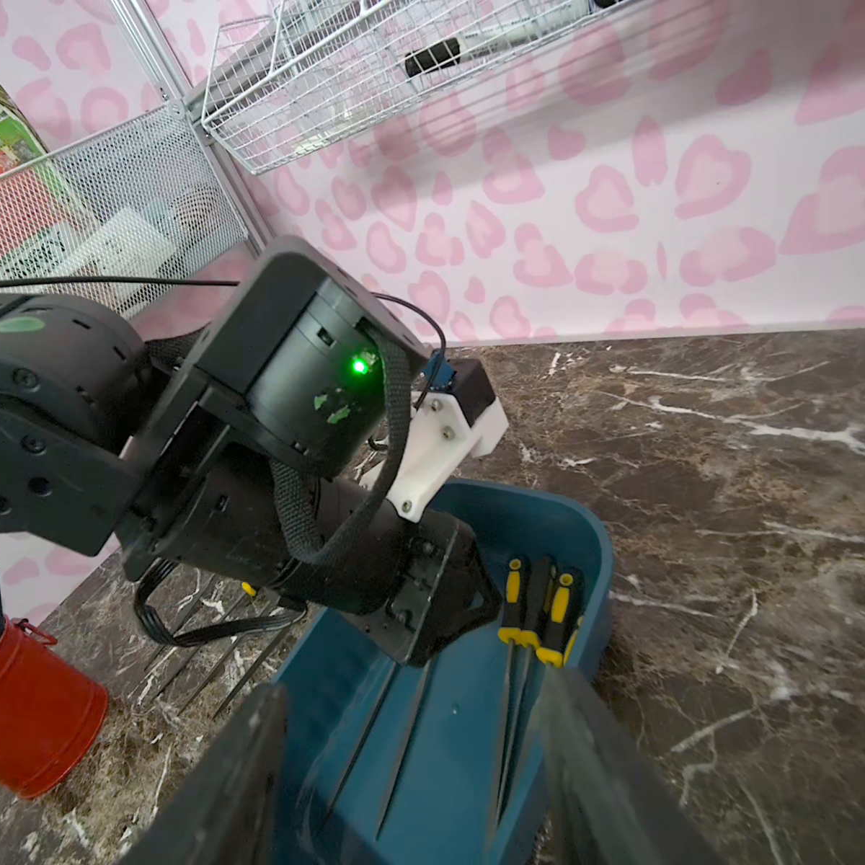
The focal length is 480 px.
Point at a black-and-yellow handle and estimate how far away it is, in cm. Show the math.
Pixel: (517, 569)
Endpoints: (508, 643), (520, 556)
Size in the image = √((520 − 508)² + (643 − 556)²) = 88 px
Actual size ≈ 5.7 cm
Depth = focal length × actual size ÷ size in the image = 480 × 5.7 ÷ 88 = 31.1 cm
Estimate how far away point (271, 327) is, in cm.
15.9
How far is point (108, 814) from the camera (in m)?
0.366
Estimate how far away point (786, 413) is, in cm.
36.2
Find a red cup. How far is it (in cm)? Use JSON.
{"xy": [17, 728], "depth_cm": 38.5}
